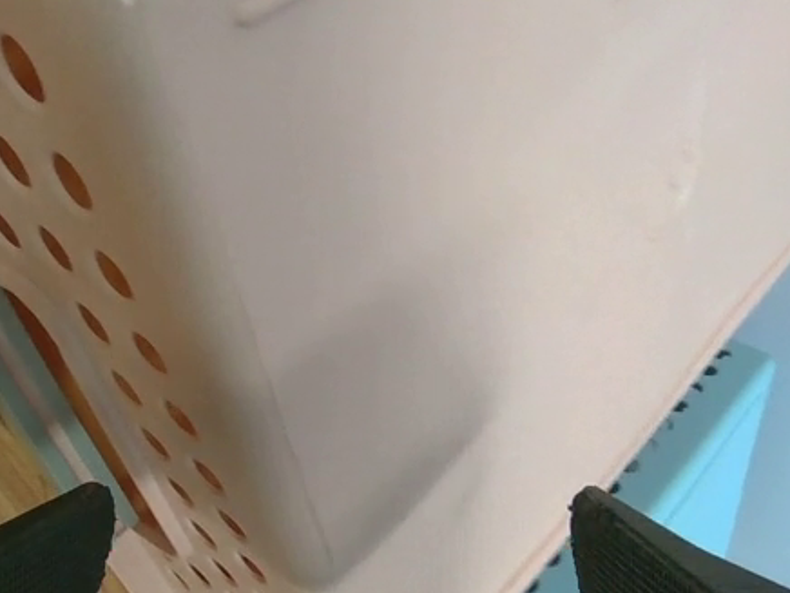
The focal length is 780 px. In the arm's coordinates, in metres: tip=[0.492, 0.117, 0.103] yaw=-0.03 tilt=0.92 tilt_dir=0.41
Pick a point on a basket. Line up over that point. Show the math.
Basket: at (385, 213)
Going straight down, the gripper lands at: (338, 502)
Gap right in the picture ≈ 0.003 m
Gap up in the picture ≈ 0.057 m
Picture right, in the arm's axes = (cos(yaw), sin(yaw)) = (cos(-0.03), sin(-0.03)) = (1.000, -0.030)
Picture up, in the arm's axes = (-sin(yaw), cos(yaw)) = (0.030, 1.000)
Move = gap right × picture right + gap up × picture up = 0.003 × (1.000, -0.030) + 0.057 × (0.030, 1.000) = (0.005, 0.057) m
Target = tip + move = (0.492, 0.117) + (0.005, 0.057) = (0.497, 0.174) m
Length of the move = √(0.005² + 0.057²) = 0.057 m
Lined up before moving (within 0.02 m)? 0.057 ≥ 0.02, so no
